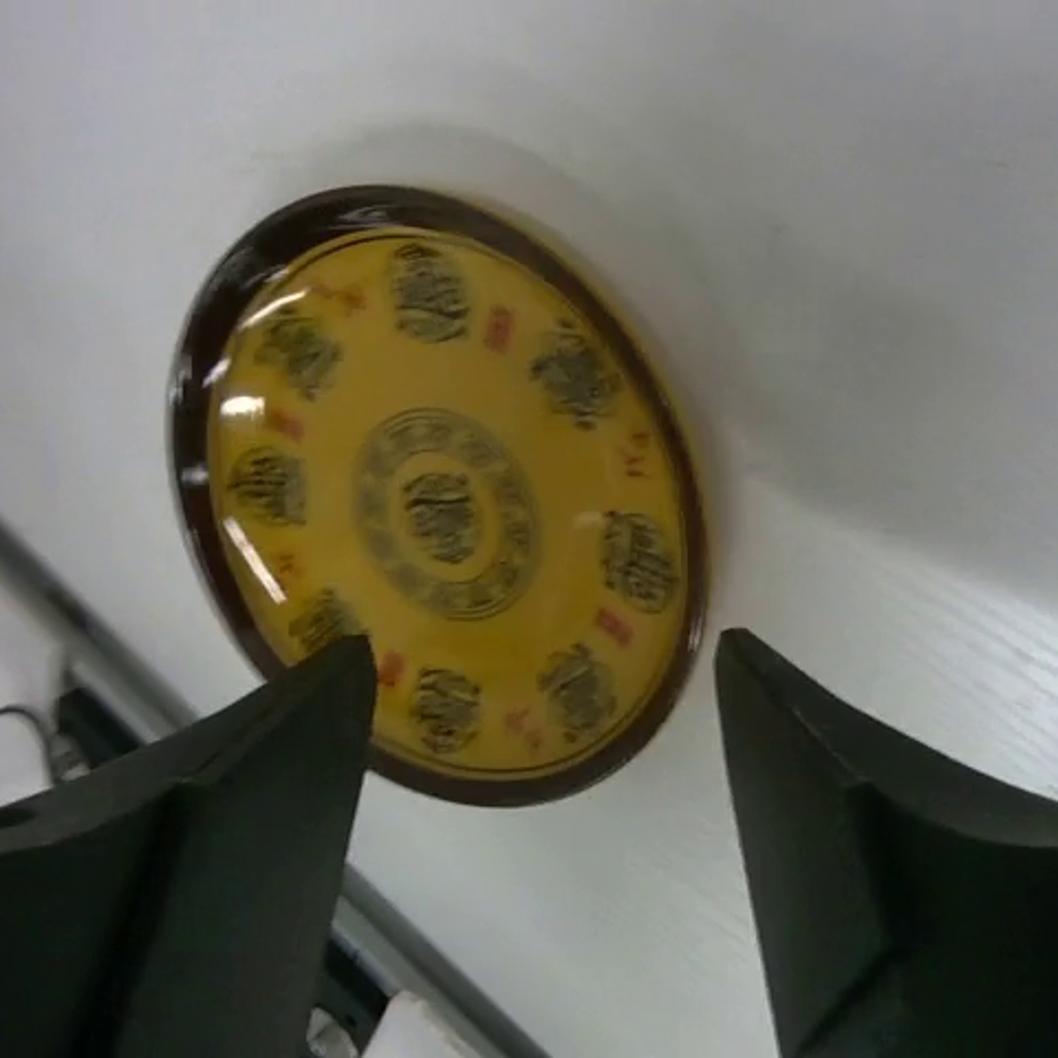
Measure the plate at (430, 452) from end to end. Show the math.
Real size: about 15.0 cm
Edges: (298, 202), (580, 788)
Size in pixels = sqrt((580 - 298)^2 + (788 - 202)^2) = 650 px
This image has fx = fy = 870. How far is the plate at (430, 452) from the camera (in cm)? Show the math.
Depth = focal length * real size / size in pixels = 870 * 15.0 / 650 = 20.1 cm
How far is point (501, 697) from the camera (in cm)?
22.7
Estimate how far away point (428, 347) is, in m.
0.201
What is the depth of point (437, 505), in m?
0.217
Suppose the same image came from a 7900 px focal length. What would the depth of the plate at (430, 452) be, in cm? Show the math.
Depth = focal length * real size / size in pixels = 7900 * 15.0 / 650 = 182.3 cm
